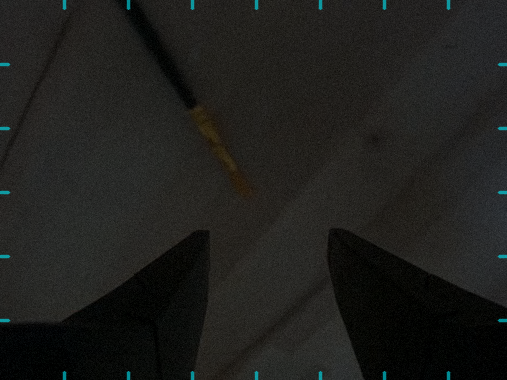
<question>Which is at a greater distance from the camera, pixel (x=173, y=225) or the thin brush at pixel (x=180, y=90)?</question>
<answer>pixel (x=173, y=225)</answer>
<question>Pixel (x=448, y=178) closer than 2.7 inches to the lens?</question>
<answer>no</answer>
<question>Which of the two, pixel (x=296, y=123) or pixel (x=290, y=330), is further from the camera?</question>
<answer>pixel (x=290, y=330)</answer>
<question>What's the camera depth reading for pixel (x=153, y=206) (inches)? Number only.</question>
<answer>5</answer>
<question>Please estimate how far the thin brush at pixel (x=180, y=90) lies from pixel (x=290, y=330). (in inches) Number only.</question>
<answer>5</answer>
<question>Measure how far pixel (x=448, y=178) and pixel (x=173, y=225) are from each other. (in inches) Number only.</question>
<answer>4</answer>
